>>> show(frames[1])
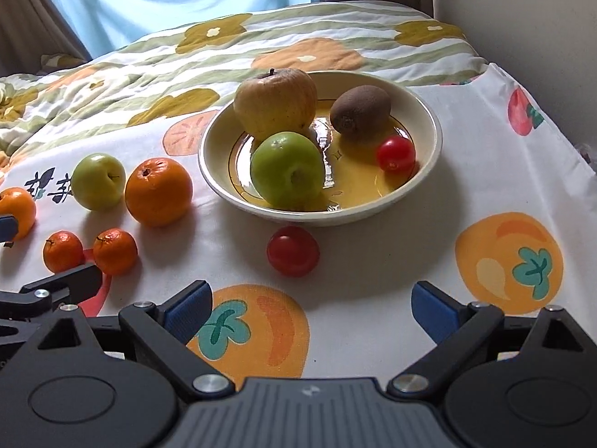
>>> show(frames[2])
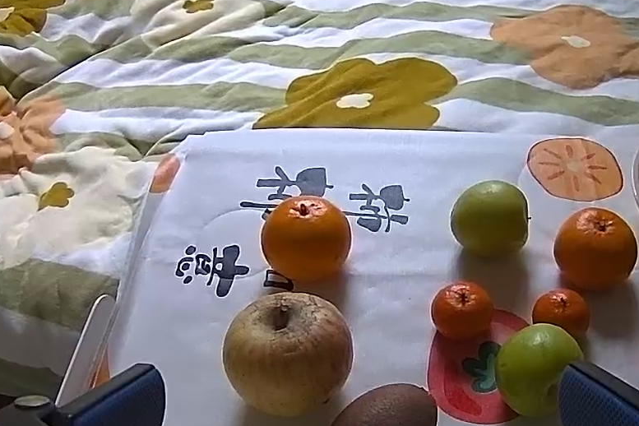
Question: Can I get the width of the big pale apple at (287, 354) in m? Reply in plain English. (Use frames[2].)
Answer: The real width of the big pale apple at (287, 354) is roughly 0.071 meters.

